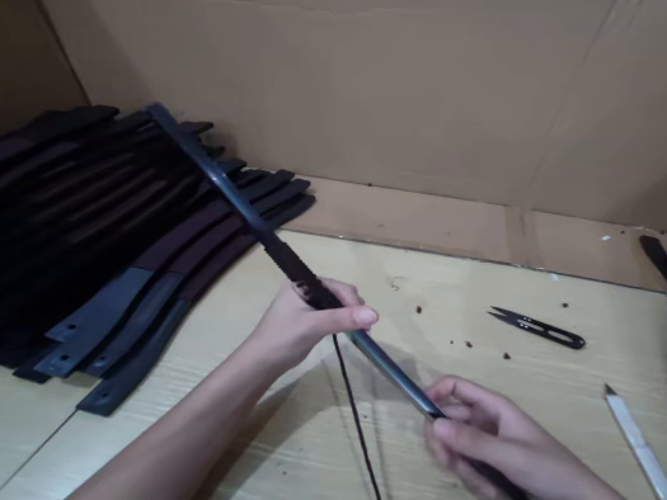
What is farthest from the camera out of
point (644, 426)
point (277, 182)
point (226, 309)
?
point (277, 182)

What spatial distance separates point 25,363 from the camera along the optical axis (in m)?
0.381

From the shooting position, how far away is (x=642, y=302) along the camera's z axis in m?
0.440

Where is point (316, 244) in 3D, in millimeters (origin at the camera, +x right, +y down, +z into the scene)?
(-20, -11, 523)

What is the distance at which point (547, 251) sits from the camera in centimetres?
51.5

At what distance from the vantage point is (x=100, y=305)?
1.358ft

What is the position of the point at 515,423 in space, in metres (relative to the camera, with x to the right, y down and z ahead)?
(0.122, 0.155, 0.261)

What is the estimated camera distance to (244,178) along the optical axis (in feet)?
1.938

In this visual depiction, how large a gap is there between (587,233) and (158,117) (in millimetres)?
575

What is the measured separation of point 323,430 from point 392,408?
6.0cm

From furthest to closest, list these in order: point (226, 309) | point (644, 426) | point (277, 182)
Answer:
point (277, 182) > point (226, 309) > point (644, 426)

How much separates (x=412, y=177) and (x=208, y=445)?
1.609 ft

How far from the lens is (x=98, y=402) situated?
36.0 cm

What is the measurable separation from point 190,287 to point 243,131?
340 millimetres

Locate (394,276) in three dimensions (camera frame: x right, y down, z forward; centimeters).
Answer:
(7.4, 4.1, 47.4)

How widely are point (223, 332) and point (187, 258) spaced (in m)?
0.113

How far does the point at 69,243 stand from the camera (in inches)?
16.86

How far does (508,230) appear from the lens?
55.0 centimetres

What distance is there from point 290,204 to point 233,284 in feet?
0.605

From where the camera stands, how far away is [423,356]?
388mm

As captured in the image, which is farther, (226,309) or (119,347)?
(226,309)
